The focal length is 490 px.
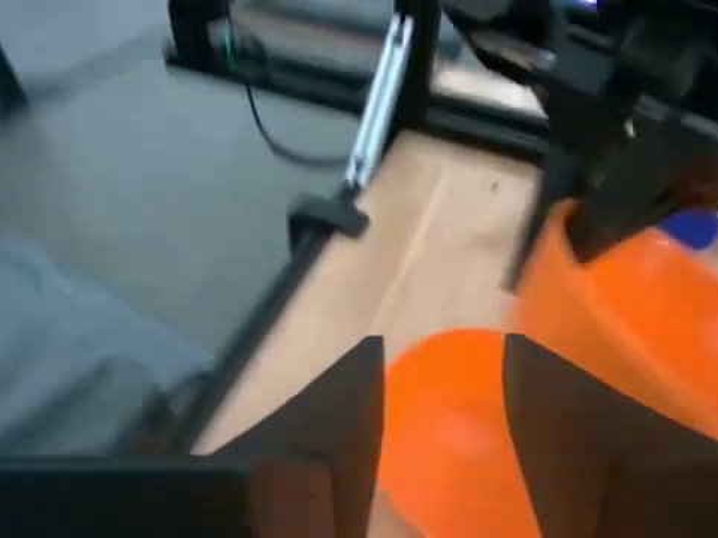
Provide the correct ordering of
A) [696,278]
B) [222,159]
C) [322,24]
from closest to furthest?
[696,278] → [322,24] → [222,159]

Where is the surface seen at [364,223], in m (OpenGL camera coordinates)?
(0.005, 0.036, -0.385)

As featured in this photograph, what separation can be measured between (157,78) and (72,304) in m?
2.037

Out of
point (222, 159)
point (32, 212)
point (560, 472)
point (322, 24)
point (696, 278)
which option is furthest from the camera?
point (222, 159)

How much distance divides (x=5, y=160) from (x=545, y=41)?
6.695 feet

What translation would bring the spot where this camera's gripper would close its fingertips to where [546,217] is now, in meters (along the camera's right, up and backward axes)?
(0.047, 0.037, -0.061)

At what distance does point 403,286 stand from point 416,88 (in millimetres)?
222

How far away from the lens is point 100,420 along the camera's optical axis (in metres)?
0.491

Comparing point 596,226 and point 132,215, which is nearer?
point 596,226

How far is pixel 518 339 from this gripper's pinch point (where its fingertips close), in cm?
1.6

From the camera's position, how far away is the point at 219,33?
1.726ft

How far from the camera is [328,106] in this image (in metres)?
0.520

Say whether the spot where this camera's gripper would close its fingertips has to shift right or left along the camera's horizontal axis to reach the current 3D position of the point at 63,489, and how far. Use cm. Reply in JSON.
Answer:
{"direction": "left", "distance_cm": 4.2}

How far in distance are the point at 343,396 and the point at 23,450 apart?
514mm

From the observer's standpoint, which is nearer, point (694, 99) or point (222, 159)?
point (694, 99)

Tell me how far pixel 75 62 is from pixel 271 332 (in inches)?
100.22

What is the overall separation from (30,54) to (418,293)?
2691 millimetres

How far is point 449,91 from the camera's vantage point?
523 mm

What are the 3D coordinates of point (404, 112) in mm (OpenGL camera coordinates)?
(47, 155, -481)

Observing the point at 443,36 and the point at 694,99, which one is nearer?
the point at 694,99

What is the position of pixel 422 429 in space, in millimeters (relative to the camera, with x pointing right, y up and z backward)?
(36, -89, -267)

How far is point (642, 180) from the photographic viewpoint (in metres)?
0.148

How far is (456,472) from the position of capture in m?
0.250

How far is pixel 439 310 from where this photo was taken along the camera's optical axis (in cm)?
33.3

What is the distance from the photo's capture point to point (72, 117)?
6.486 feet

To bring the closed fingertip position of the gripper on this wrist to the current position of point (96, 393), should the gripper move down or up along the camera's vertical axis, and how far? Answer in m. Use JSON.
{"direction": "down", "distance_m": 0.100}

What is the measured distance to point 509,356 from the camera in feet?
0.324
